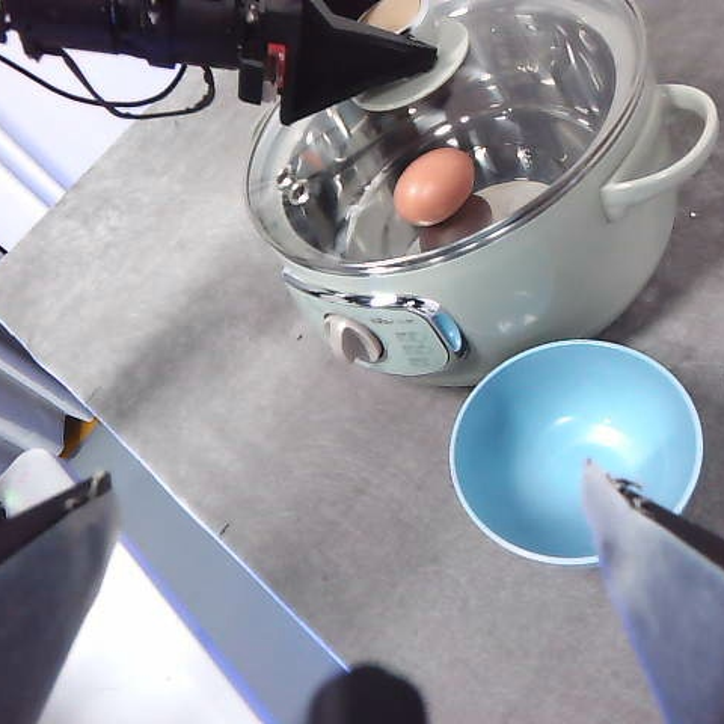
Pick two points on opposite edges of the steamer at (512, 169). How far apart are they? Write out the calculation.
Physical span: about 22.0 cm
Edge pixels: (295, 301), (655, 83)
Apparent span = sqrt((655 - 295)^2 + (301 - 83)^2) = 421 px
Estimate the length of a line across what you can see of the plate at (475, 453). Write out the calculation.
Physical span: about 12.1 cm
Edge pixels: (466, 512), (682, 385)
Apparent span = sqrt((682 - 466)^2 + (512 - 385)^2) = 251 px
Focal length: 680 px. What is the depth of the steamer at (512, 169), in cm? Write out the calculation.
Distance from the camera = focal length * physical span / apparent span = 680 * 22.0 / 421 = 35.5 cm
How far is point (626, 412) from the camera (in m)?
0.36
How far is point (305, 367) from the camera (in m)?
0.52
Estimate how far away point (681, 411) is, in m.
0.32
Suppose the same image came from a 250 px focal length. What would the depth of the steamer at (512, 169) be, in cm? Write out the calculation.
Distance from the camera = focal length * physical span / apparent span = 250 * 22.0 / 421 = 13.1 cm
